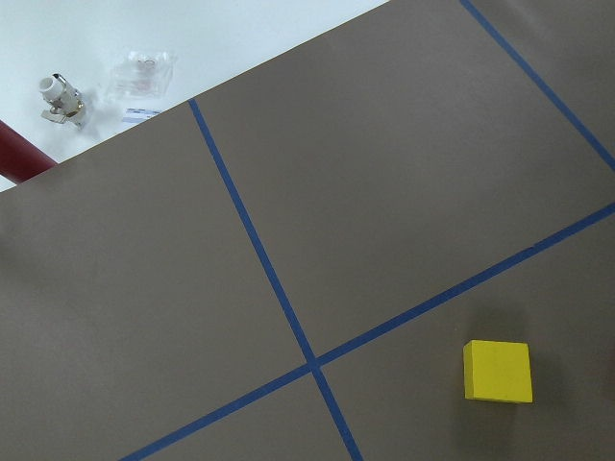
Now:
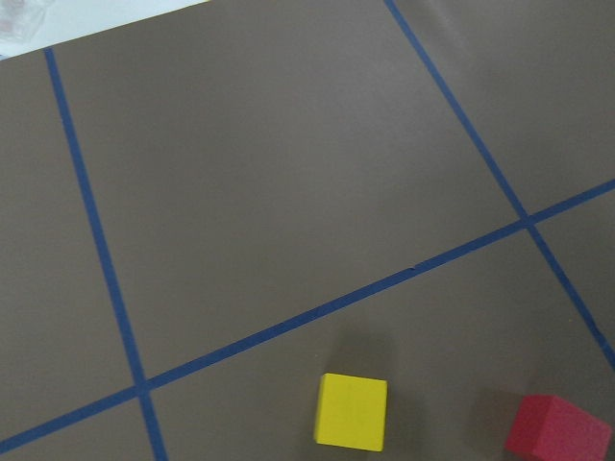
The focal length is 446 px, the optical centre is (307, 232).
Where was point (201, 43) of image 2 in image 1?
[314, 76]
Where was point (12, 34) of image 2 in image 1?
[151, 90]
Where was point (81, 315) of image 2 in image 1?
[255, 311]
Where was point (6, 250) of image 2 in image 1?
[189, 265]
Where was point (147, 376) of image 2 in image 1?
[316, 355]
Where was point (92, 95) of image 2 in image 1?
[234, 133]
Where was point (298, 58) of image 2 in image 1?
[399, 75]
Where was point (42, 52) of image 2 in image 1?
[188, 103]
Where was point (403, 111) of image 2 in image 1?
[502, 108]
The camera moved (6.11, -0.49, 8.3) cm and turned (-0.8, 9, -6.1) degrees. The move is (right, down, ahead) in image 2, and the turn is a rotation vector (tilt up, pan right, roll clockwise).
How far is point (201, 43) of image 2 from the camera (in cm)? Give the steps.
Same point in image 1: (314, 76)
Lens distortion: small
With the camera's turn undone = (314, 76) rotated by (0.8, -9, 6.1) degrees = (261, 66)
Disparity in x = 261 − 201 = 60 px
Pixels from centre = 261 − 307 = -46 px
Depth = (focal length × move right − pixels from centre × move ahead) ÷ disparity = (446 × 6.11 − (-46) × 8.3) ÷ 60 = (2725.06 − (-381.8)) ÷ 60 = 3106.86 ÷ 60 = 51.8 cm
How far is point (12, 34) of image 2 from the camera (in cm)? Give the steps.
Same point in image 1: (151, 90)
Lens distortion: small
With the camera's turn undone = (151, 90) rotated by (0.8, -9, 6.1) degrees = (84, 52)
Disparity in x = 84 − 12 = 72 px
Pixels from centre = 84 − 307 = -223 px
Depth = (focal length × move right − pixels from centre × move ahead) ÷ disparity = (446 × 6.11 − (-223) × 8.3) ÷ 72 = (2725.06 − (-1850.9)) ÷ 72 = 4575.96 ÷ 72 = 63.6 cm
